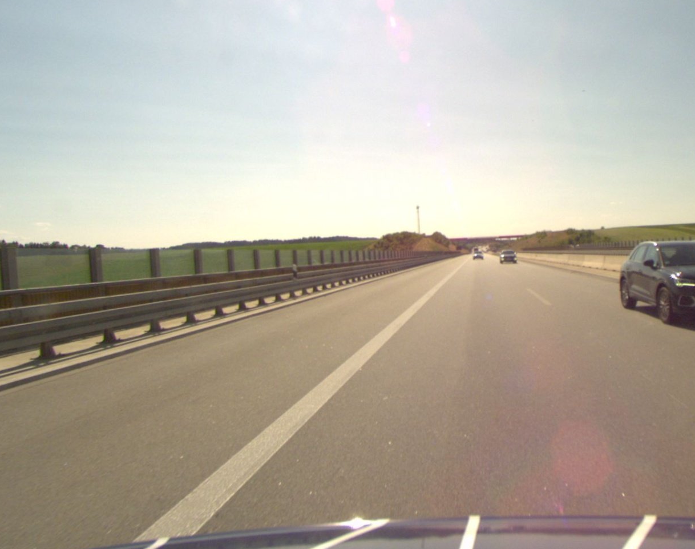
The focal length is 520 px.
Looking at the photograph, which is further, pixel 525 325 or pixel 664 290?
pixel 664 290

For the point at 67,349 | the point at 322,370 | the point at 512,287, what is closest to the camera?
the point at 322,370

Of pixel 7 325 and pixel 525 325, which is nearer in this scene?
pixel 7 325

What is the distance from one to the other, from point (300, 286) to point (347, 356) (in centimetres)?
1102

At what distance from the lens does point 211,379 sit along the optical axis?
26.0 feet

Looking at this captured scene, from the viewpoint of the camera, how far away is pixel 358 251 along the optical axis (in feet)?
116

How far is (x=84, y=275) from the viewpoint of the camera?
12.3 metres

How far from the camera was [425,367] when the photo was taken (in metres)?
7.50

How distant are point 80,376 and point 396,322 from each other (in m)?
6.01

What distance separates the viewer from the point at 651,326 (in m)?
9.33

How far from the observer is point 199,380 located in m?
7.89

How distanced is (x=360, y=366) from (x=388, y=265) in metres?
30.9

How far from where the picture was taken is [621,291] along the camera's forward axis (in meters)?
12.0

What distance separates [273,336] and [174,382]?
3.67 meters

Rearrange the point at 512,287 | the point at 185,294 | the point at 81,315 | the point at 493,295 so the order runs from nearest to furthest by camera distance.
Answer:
the point at 81,315
the point at 185,294
the point at 493,295
the point at 512,287

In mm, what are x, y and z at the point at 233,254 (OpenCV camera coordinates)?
(-3371, -685, 18204)

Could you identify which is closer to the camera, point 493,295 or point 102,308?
point 102,308

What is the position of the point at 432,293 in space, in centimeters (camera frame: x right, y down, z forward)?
(347, 73, 2013)

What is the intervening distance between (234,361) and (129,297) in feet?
16.6

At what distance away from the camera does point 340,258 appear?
31.5 m

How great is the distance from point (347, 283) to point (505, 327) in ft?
56.5

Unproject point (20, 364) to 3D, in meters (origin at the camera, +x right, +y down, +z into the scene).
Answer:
(-4.86, 1.38, 9.70)

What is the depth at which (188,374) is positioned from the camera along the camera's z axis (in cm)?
841
